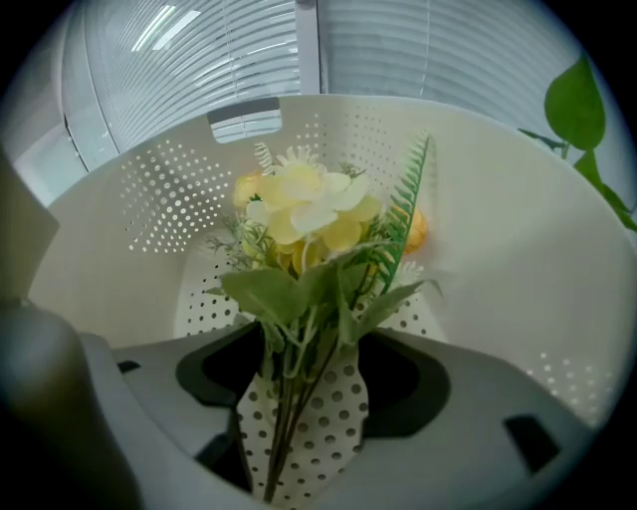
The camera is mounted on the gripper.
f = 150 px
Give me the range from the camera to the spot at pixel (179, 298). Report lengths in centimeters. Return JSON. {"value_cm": 13}
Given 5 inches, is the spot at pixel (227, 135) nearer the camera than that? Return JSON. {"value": false}
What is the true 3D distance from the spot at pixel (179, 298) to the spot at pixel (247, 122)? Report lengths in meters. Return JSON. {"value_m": 0.34}
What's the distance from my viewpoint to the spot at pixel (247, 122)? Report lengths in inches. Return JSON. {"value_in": 9}
